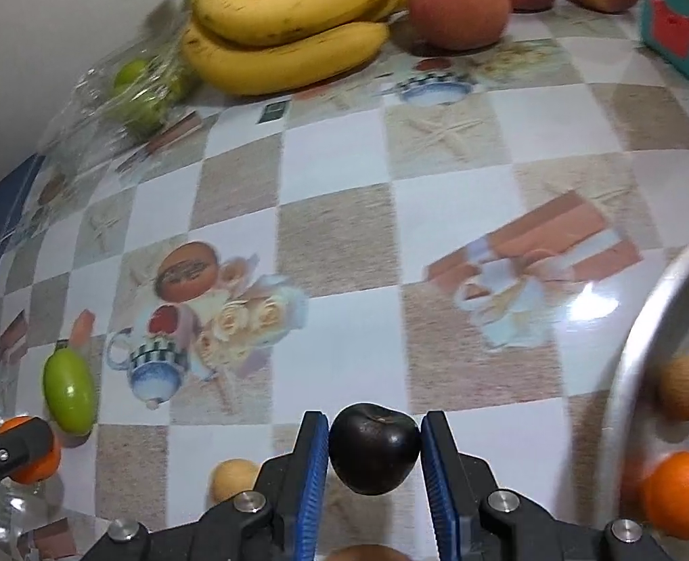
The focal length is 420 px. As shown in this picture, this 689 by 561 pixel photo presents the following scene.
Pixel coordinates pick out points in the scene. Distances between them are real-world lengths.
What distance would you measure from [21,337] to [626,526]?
41.7 cm

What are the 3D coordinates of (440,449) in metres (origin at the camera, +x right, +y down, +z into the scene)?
(0.024, 0.042, 0.095)

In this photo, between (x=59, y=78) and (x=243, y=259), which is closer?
(x=243, y=259)

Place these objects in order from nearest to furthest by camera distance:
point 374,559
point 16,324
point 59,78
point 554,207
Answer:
point 374,559 → point 554,207 → point 16,324 → point 59,78

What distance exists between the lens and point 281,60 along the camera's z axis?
0.265m

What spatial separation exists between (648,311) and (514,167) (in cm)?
10.7

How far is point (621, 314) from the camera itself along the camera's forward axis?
151mm

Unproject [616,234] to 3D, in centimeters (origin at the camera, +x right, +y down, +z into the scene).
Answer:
(12.8, -2.5, 16.5)

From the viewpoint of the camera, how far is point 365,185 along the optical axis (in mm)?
222

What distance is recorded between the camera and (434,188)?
8.17 inches

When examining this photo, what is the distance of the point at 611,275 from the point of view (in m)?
0.160

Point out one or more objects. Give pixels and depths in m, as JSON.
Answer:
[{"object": "steel bowl", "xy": [677, 286], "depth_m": 0.119}, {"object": "dark plum", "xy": [373, 446], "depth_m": 0.110}, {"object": "brown longan", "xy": [687, 387], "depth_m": 0.111}]

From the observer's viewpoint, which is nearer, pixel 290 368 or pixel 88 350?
pixel 290 368

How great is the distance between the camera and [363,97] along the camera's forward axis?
255mm

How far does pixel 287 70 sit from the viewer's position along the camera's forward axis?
0.876ft

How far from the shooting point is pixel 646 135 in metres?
0.180

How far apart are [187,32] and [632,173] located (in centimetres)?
33.3

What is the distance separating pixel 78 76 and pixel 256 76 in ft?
1.006
